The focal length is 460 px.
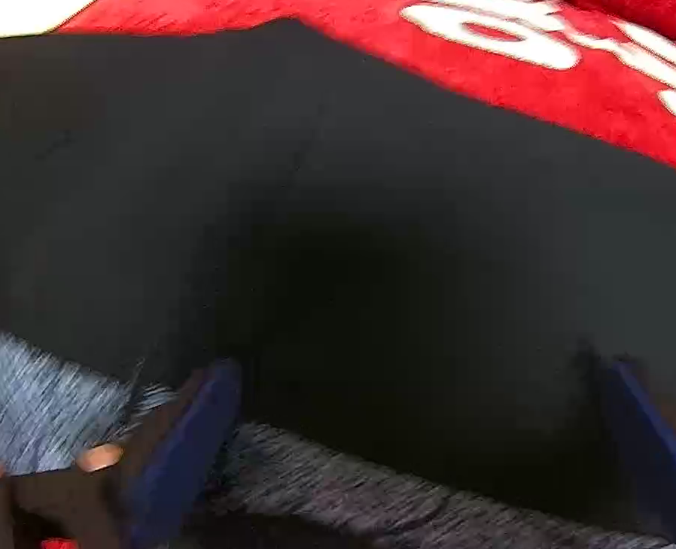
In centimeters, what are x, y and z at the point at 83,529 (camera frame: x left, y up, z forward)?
(4.2, -4.0, 5.8)

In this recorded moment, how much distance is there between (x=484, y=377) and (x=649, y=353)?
0.05m

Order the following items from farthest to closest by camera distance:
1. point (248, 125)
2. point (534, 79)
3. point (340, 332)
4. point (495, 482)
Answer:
point (534, 79)
point (248, 125)
point (340, 332)
point (495, 482)

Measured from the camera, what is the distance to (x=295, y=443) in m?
0.10

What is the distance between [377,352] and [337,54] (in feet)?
0.40

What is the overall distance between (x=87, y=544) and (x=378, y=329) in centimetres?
8.4

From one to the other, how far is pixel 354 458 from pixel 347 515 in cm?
1.4

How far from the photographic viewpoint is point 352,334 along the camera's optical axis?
116 mm

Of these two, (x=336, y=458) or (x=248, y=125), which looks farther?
(x=248, y=125)

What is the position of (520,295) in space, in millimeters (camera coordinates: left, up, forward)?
(-49, -6, 120)

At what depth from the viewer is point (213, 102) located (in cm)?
15.8

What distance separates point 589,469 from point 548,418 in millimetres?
17

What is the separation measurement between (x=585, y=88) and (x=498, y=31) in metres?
0.07

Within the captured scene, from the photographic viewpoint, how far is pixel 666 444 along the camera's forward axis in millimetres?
67

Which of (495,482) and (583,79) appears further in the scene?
(583,79)

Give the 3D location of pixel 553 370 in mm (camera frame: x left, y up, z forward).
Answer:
(-54, -26, 108)

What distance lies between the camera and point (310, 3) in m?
0.25

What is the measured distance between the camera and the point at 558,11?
30.1 cm

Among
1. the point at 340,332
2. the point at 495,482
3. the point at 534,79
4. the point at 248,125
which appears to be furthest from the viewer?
the point at 534,79

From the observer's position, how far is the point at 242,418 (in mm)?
107

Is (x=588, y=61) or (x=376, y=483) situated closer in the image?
(x=376, y=483)

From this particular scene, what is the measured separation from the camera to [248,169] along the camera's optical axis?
0.466ft

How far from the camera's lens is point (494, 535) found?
0.296ft
